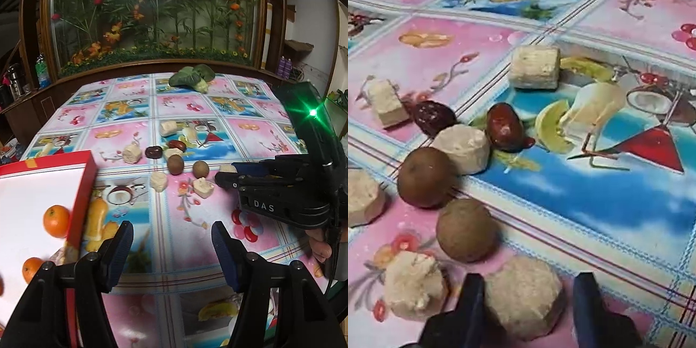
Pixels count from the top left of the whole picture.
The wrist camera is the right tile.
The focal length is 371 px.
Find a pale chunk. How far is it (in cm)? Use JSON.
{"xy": [525, 305], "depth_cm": 11.2}
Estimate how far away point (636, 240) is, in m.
0.141
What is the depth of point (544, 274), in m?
0.118
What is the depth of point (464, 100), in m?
0.208
